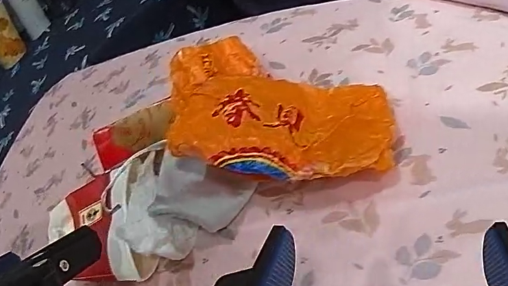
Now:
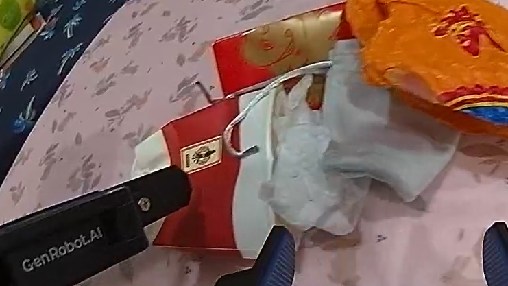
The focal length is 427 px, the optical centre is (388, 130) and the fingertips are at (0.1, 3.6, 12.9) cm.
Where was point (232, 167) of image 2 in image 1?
[107, 220]
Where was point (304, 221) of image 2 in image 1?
[143, 250]
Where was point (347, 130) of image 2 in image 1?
[173, 187]
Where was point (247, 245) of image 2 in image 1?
[117, 271]
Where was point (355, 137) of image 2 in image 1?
[178, 192]
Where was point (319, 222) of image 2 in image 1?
[153, 251]
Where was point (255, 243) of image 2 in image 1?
[122, 267]
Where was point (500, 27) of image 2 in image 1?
[267, 100]
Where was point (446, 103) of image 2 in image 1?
[214, 163]
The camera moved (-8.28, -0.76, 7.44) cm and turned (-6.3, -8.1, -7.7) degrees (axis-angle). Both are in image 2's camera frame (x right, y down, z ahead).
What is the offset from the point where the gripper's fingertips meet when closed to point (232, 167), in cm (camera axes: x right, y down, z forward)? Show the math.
In image 1: (107, 220)
Lens distortion: too large to triangulate
Depth ≈ 18.2 cm
Right of the camera ≈ -7.0 cm
Down from the camera ≈ 1.6 cm
From the fingertips = (right, down, depth) − fingertips = (-7.0, 1.6, 18.2) − (0.1, 3.6, 12.9) = (-7.1, -2.0, 5.3) cm
Would closing now pinch that exact spot? no
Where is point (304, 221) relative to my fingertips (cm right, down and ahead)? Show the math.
In image 1: (143, 250)
Lens distortion: too large to triangulate
Depth ≈ 15.7 cm
Right of the camera = (x − centre x) × depth / focal length = (304 − 388) × 15.7 / 427 = -3.1 cm
Down from the camera = (y − centre y) × depth / focal length = (221 − 130) × 15.7 / 427 = 3.3 cm
From the fingertips = (right, down, depth) − fingertips = (-3.1, 3.3, 15.7) − (0.1, 3.6, 12.9) = (-3.2, -0.3, 2.8) cm
Would closing now pinch that exact spot? no
